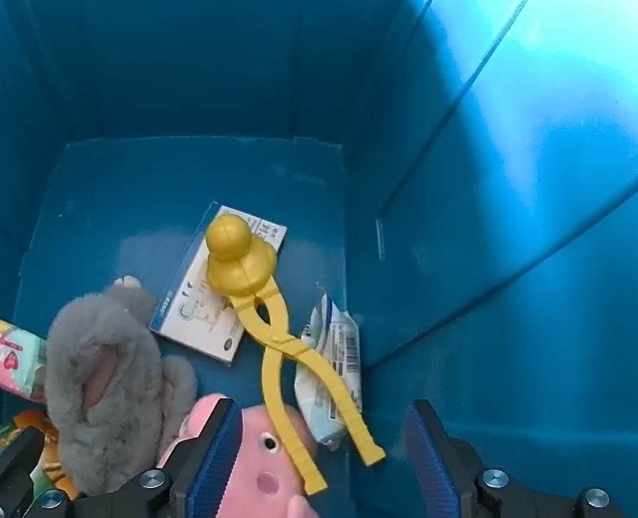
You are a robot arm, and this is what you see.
> Hey, which is nearer the camera, the surface at (242,305) or the surface at (422,267)?
It's the surface at (422,267).
> I need to know which of the surface at (452,31) and the surface at (166,149) is farther from the camera.
I think the surface at (166,149).
> Which one is closer to the lens, the surface at (25,236) or the surface at (401,78), in this image?
The surface at (401,78) is closest.
> How far back from the lens is the surface at (236,209)? [metres] No need to be exact.
0.29 m or so.
> Measure how far the surface at (401,78) and the surface at (25,236) are from each other. [metres] No need to be exact.
Best guess: 0.34 m.
